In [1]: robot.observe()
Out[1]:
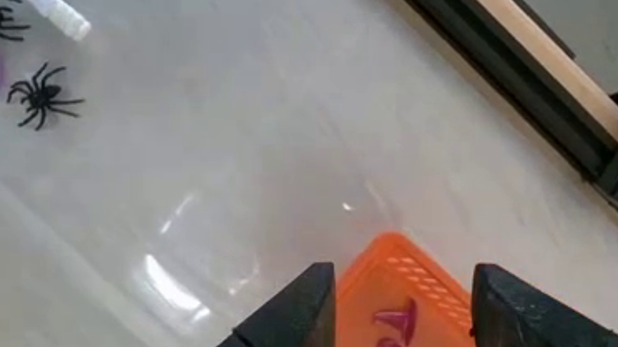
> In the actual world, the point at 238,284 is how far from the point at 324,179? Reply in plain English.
Going straight from the point at 238,284 to the point at 324,179 covers 0.069 m.
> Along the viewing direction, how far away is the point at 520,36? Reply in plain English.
The depth of the point at 520,36 is 0.273 m.
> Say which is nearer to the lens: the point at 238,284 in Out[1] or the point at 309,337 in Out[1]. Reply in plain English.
Of the point at 238,284 in Out[1] and the point at 309,337 in Out[1], the one in front from the camera's view is the point at 309,337 in Out[1].
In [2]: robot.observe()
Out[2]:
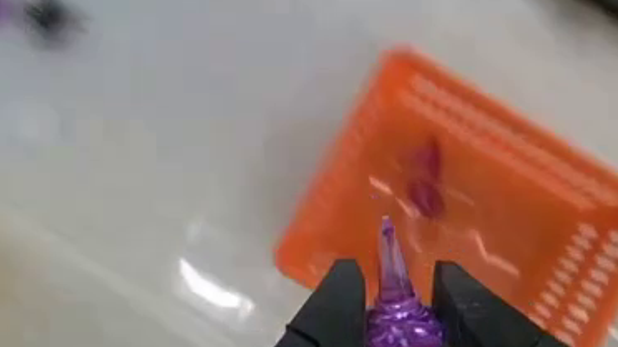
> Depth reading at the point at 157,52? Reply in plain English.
The scene depth at the point at 157,52 is 0.294 m.
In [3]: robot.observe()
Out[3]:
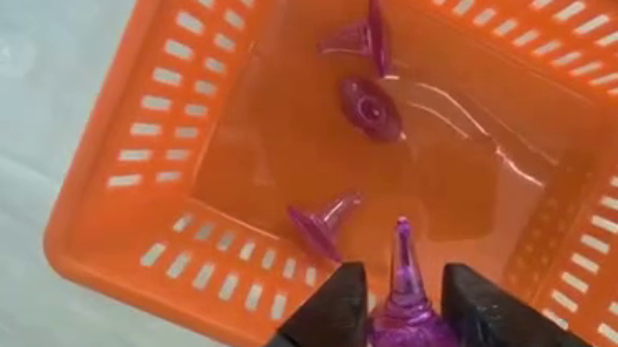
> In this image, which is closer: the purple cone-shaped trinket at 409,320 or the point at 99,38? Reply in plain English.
Of the point at 99,38 and the purple cone-shaped trinket at 409,320, the one nearer the lens is the purple cone-shaped trinket at 409,320.
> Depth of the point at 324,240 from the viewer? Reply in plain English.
The photo places the point at 324,240 at a depth of 0.173 m.
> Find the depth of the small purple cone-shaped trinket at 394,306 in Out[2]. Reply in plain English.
The camera sees the small purple cone-shaped trinket at 394,306 in Out[2] at a depth of 0.089 m.
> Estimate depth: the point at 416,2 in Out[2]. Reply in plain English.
Looking through the camera, the point at 416,2 in Out[2] is about 0.295 m away.
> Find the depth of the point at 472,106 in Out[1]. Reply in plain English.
The distance between the lens and the point at 472,106 in Out[1] is 0.284 m.
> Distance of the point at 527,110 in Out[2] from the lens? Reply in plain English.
The distance between the lens and the point at 527,110 in Out[2] is 0.292 m.
